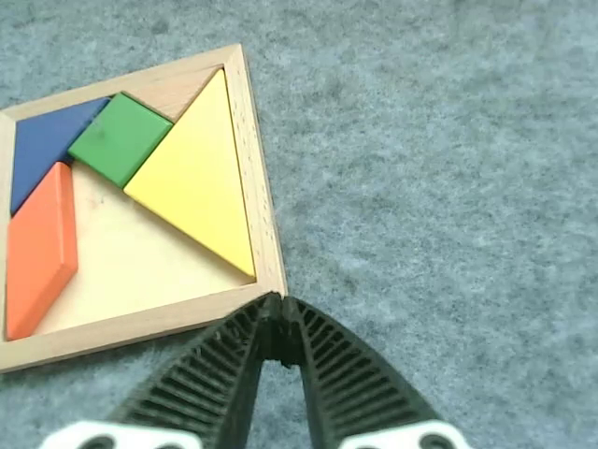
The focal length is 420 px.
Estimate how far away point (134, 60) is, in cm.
20.8
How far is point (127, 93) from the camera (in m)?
0.189
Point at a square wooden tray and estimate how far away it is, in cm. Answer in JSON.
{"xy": [266, 233], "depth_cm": 15.7}
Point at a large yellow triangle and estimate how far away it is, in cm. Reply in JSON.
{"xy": [201, 182], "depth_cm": 16.7}
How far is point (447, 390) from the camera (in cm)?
13.9
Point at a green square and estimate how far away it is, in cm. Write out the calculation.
Position in the image: (121, 137)
Edge pixels: (94, 169), (144, 107)
Size in the image = √((144 - 94)² + (169 - 107)²) = 80 px
Real size ≈ 3.4 cm
Depth = focal length · real size / size in the image = 420 · 3.4 / 80 = 17.9 cm
